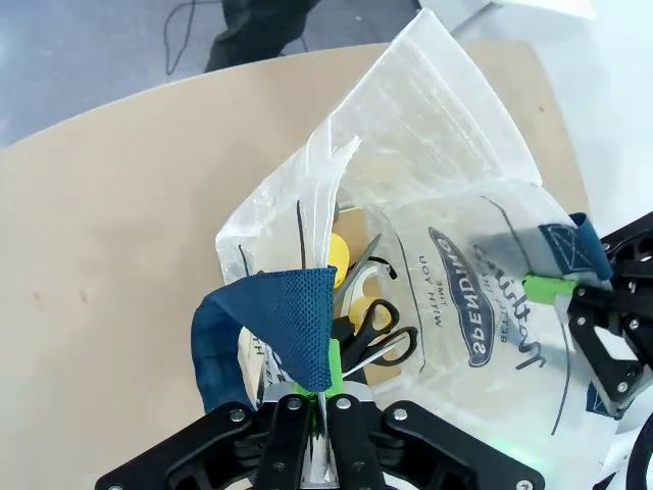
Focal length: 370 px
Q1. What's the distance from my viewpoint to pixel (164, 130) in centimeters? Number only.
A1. 35.0

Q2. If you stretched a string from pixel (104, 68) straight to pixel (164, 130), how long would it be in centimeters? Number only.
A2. 97.9

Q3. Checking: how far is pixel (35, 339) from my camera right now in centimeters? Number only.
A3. 29.7

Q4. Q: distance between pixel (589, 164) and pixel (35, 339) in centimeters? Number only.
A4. 106.6

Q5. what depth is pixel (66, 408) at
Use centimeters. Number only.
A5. 30.7

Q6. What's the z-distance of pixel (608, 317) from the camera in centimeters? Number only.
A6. 15.4

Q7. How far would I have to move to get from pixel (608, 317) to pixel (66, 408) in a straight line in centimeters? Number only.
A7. 48.0

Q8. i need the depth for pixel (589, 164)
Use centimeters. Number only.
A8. 71.1

